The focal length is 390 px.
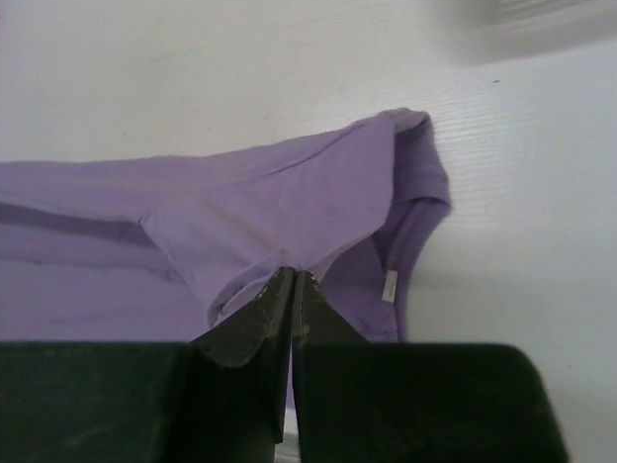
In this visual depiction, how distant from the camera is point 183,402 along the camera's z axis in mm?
33

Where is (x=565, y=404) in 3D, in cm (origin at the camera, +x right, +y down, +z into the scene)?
(18.6, 12.5, 27.4)

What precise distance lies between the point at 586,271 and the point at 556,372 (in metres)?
0.077

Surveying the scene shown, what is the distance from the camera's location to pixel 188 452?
0.035 m

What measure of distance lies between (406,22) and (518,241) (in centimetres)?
20.6

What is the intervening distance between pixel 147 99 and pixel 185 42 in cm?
7.6

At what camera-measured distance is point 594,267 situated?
27.2cm

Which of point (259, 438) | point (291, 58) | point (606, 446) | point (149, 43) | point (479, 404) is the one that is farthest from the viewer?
point (149, 43)

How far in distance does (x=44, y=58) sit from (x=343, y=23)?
16.03 inches

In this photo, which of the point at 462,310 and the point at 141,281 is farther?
the point at 141,281

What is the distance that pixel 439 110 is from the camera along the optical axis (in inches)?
12.48

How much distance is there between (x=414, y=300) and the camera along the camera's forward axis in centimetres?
31.7

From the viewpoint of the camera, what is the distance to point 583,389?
271 mm

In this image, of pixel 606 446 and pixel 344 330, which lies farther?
pixel 606 446

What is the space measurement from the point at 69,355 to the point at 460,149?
0.319 m

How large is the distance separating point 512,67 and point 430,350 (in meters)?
0.332

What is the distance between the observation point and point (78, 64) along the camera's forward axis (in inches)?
18.92

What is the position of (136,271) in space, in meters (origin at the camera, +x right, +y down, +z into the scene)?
(-0.172, 0.040, 0.386)

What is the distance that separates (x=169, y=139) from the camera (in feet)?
1.382

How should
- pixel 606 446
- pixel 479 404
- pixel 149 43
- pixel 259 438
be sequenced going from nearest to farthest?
pixel 479 404 < pixel 259 438 < pixel 606 446 < pixel 149 43

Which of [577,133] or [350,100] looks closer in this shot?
[577,133]

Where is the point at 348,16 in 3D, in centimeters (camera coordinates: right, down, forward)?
(3.6, -19.5, 35.1)

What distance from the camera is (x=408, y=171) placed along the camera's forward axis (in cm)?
32.0
